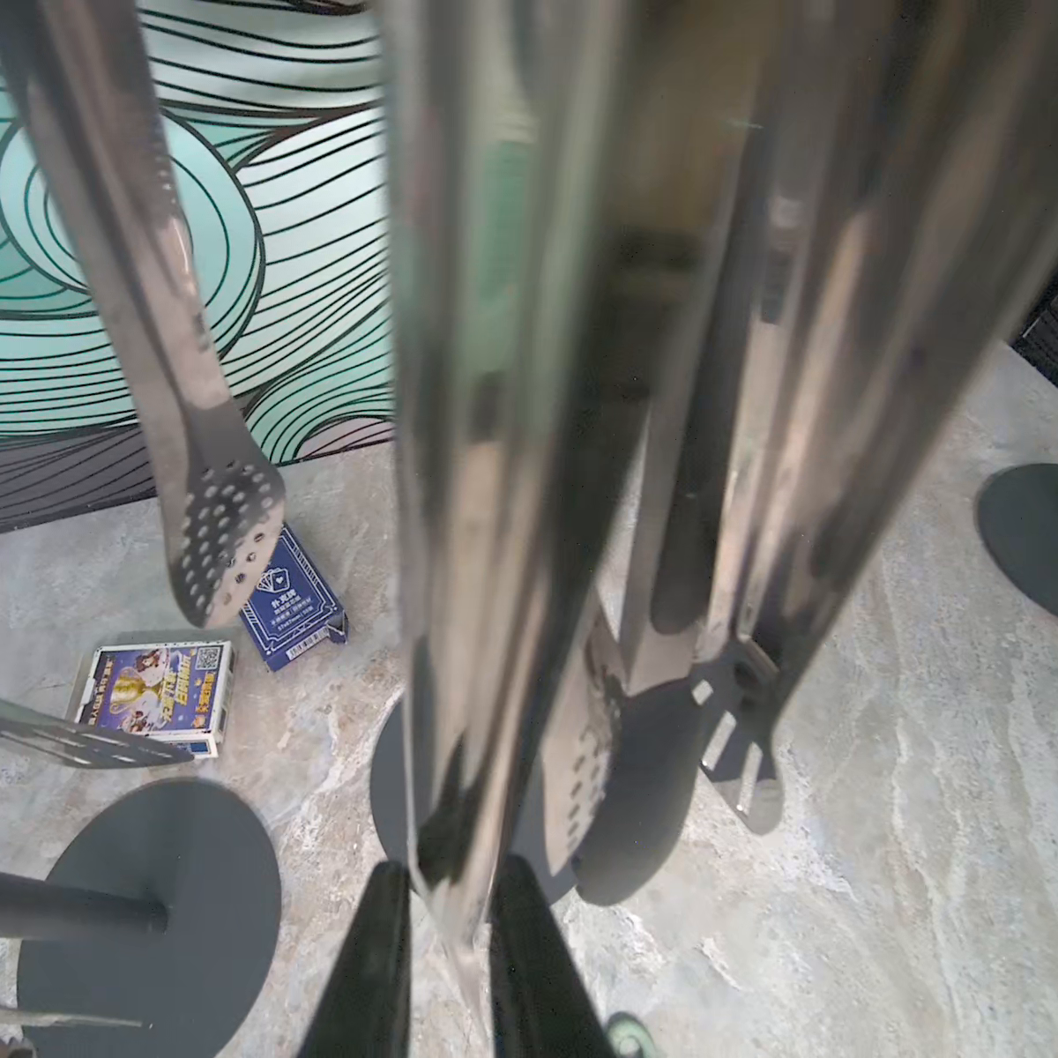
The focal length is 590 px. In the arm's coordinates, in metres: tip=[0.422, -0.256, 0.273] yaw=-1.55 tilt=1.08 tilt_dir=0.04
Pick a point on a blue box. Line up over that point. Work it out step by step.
Blue box: pixel (291, 614)
Where the gripper would land: (469, 952)
Gap right in the picture: about -0.116 m
Gap up in the picture: about 0.179 m
Picture right, in the arm's axes = (cos(yaw), sin(yaw)) = (cos(-1.55), sin(-1.55)) = (0.021, -1.000)
Picture up, in the arm's axes = (-sin(yaw), cos(yaw)) = (1.000, 0.021)
Move = gap right * picture right + gap up * picture up = -0.116 * (0.021, -1.000) + 0.179 * (1.000, 0.021) = (0.177, 0.120) m
Goal = tip + move = (0.422, -0.256) + (0.177, 0.120) = (0.599, -0.136) m
Length of the move = sqrt(0.177^2 + 0.120^2) = 0.214 m
Already lined up (within 0.02 m)? 0.214 >= 0.02, so no
